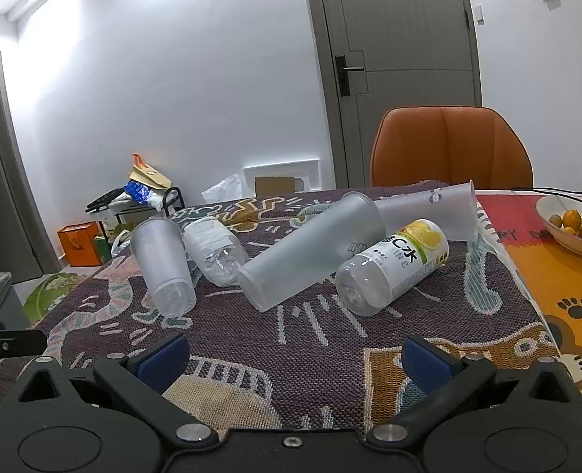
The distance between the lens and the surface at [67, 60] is 1759 millimeters.
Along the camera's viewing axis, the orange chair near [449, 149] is 843 millimeters out.
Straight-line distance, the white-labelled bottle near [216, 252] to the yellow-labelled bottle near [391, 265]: 209 millimeters.
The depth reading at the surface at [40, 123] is 2004 millimeters.
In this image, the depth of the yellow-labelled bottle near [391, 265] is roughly 312 millimeters.
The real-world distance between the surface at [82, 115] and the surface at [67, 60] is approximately 463 millimeters.
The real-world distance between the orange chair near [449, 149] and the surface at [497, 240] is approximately 534 millimeters.
